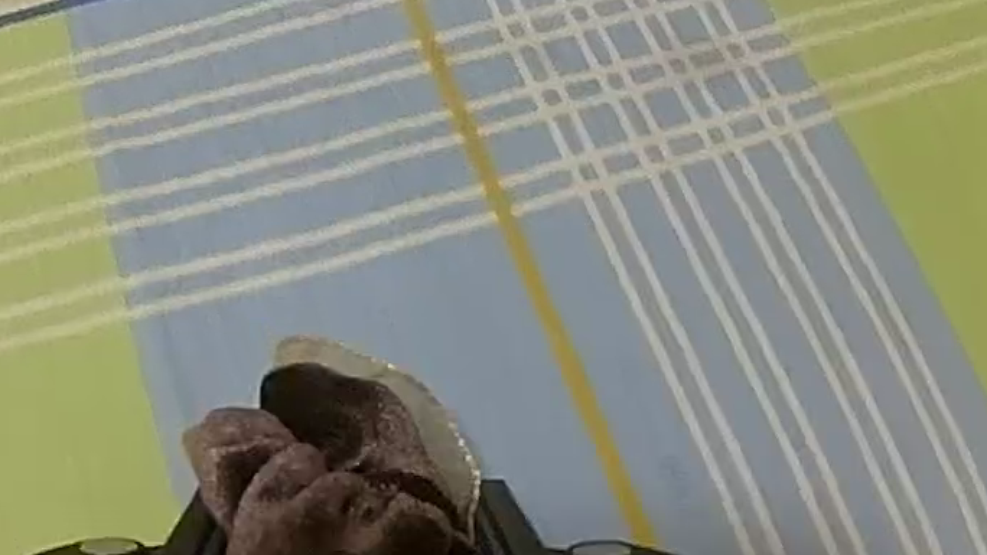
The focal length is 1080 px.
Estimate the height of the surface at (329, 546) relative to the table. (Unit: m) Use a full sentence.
Measured up from the table, the surface at (329, 546) is at 0.059 metres.

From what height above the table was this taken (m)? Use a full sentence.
The camera is 0.176 metres above the table.

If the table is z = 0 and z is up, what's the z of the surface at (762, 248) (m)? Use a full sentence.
The surface at (762, 248) is 0.000 metres above the table.

